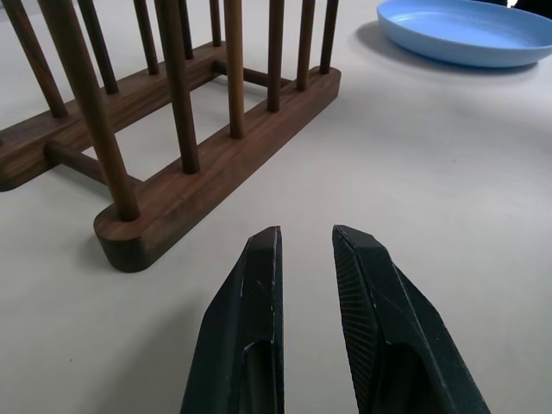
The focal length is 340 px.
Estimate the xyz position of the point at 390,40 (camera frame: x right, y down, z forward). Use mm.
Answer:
(125, -186, 376)

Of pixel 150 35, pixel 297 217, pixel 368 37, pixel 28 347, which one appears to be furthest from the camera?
pixel 368 37

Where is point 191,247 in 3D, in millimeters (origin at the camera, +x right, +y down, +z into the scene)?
(-39, 17, 156)

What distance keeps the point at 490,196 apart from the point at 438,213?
0.124ft

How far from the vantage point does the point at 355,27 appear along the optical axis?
0.40 meters

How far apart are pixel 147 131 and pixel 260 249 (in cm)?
17.9

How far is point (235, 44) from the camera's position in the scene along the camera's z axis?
0.516 feet

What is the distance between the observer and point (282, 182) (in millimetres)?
194

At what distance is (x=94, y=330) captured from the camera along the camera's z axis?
12.3cm

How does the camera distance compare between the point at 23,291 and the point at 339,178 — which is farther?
the point at 339,178

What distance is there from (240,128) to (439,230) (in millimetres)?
115

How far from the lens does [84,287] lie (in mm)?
137

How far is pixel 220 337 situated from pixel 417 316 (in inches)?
1.46

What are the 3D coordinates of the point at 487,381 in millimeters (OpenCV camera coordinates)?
(71, 58, 115)

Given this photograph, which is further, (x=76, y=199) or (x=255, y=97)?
(x=255, y=97)

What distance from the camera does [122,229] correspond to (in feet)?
0.45

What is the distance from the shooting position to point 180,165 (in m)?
0.17

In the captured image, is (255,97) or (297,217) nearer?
(297,217)

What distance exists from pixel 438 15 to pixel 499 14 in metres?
0.07

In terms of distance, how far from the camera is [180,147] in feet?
0.52

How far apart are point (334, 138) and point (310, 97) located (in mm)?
34

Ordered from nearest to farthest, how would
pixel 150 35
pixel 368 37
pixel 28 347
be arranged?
pixel 28 347 → pixel 150 35 → pixel 368 37

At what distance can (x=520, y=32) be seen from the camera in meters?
0.39
